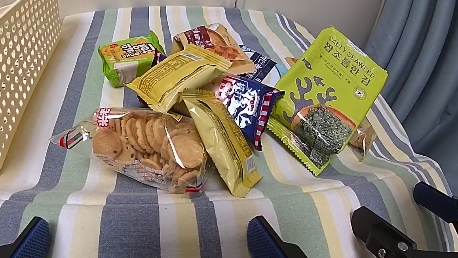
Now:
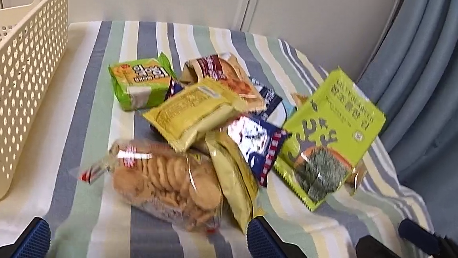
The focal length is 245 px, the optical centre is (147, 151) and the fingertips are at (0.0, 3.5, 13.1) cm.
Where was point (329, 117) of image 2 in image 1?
[325, 74]
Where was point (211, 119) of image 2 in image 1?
[192, 80]
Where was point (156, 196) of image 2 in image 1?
[137, 159]
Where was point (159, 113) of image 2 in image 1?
[142, 81]
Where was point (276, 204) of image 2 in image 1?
[274, 168]
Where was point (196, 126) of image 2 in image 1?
[177, 88]
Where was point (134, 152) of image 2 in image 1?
[108, 112]
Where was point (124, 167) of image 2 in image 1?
[100, 128]
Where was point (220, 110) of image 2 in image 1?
[202, 71]
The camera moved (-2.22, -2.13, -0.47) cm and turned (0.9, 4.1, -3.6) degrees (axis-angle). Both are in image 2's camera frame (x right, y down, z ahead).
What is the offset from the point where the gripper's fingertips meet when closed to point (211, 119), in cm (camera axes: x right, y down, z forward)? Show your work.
Match in image 1: (192, 80)
Lens distortion: small
Without the rotation = (192, 80) rotated by (-0.9, -4.1, 3.6) degrees = (178, 87)
Shift in x = 178 - 211 = -33 px
Pixels from centre = 178 - 147 = 31 px
Depth = (focal length · move right - pixels from centre · move ahead) / shift = (245 · (-2.22) - 31 · (-0.47)) / (-33) = (-543.9 - (-14.57)) / (-33) = -529.33 / (-33) = 16.0 cm
Right of the camera ≈ 4.3 cm
Down from the camera ≈ -2.2 cm
From the fingertips = (right, down, depth) - fingertips = (4.3, -2.2, 16.0) - (0.0, 3.5, 13.1) = (4.3, -5.7, 2.9) cm
Would the fingertips close on that exact spot? no
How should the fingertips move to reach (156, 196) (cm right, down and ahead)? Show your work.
Match in image 1: (137, 159)
Lens distortion: small
Without the rotation = (137, 159) rotated by (-0.9, -4.1, 3.6) degrees = (119, 162)
Shift in x = 119 - 156 = -37 px
Pixels from centre = 119 - 147 = -28 px
Depth = (focal length · move right - pixels from centre · move ahead) / shift = (245 · (-2.22) - (-28) · (-0.47)) / (-37) = (-543.9 - 13.16) / (-37) = -557.06 / (-37) = 15.1 cm
Right of the camera = (x - centre x) · depth / focal length = (156 - 147) · 15.1 / 245 = 0.6 cm
Down from the camera = (y - centre y) · depth / focal length = (196 - 151) · 15.1 / 245 = 2.8 cm
From the fingertips = (right, down, depth) - fingertips = (0.6, 2.8, 15.1) - (0.0, 3.5, 13.1) = (0.6, -0.7, 2.0) cm
Would the fingertips close on that exact spot? no
